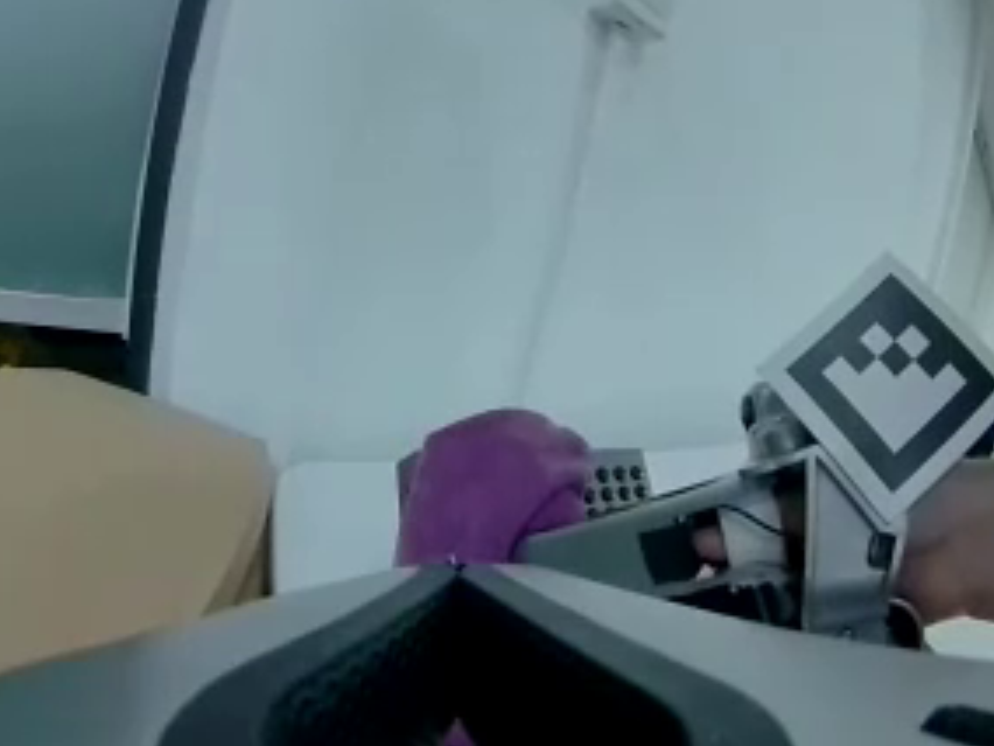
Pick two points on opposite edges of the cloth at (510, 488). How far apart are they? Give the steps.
True size ≈ 8.3 cm
Endpoints: (404, 488), (586, 488)
Size in pixels = 586 - 404 = 182 px
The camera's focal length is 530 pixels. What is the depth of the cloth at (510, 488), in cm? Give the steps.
Distance from the camera = focal length * true size / size in pixels = 530 * 8.3 / 182 = 24.2 cm
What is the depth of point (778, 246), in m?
0.766
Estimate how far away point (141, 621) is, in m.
0.181
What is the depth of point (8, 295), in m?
0.559
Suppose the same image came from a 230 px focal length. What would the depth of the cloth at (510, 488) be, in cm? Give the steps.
Distance from the camera = focal length * true size / size in pixels = 230 * 8.3 / 182 = 10.5 cm
